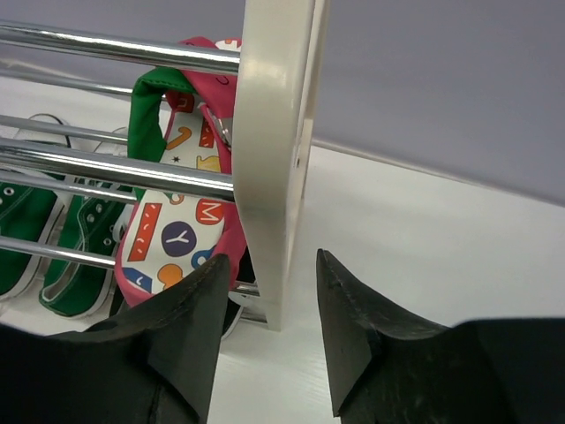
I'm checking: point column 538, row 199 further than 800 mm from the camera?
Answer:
no
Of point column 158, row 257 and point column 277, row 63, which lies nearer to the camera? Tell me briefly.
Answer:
Point column 277, row 63 is closer to the camera.
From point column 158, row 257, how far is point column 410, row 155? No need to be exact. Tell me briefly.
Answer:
Estimated: 412 mm.
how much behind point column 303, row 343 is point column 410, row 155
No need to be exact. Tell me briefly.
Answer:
93 mm behind.
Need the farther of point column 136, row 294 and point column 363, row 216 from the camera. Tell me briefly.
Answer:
Point column 363, row 216.
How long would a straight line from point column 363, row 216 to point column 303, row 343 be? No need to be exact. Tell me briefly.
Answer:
roughly 190 mm
